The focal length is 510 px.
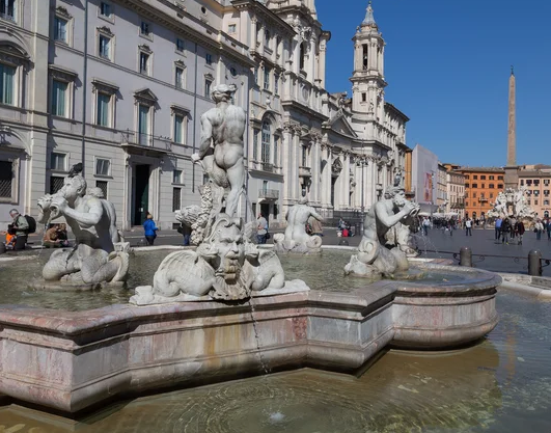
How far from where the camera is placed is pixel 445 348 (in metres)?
4.92

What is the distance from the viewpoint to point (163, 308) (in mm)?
3497

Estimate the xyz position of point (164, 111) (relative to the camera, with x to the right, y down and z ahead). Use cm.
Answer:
(-659, -622, 2987)

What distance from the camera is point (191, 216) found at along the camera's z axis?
5.47 m

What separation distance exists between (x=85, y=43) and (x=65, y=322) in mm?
24446

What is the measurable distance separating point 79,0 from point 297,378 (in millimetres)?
24773

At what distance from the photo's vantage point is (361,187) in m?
64.9

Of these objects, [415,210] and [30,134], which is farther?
[30,134]

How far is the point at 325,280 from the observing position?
5.61 m

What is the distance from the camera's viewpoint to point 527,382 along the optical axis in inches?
164

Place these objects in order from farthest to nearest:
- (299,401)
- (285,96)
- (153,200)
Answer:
(285,96)
(153,200)
(299,401)

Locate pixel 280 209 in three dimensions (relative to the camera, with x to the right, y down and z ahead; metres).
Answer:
(0.44, -0.62, 43.00)

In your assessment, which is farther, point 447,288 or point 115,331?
point 447,288

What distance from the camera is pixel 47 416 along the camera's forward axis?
3191 millimetres

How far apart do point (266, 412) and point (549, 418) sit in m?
1.92

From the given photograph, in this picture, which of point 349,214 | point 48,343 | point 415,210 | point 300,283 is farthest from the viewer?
point 349,214

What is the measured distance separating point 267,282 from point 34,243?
13.0 metres

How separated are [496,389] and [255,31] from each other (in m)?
38.3

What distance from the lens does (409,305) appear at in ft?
15.5

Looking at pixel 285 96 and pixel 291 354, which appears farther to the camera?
pixel 285 96

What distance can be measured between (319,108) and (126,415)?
49.2 m

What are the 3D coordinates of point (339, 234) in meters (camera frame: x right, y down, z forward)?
(3.54, 0.97, 27.84)

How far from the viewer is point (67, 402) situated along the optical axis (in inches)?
119
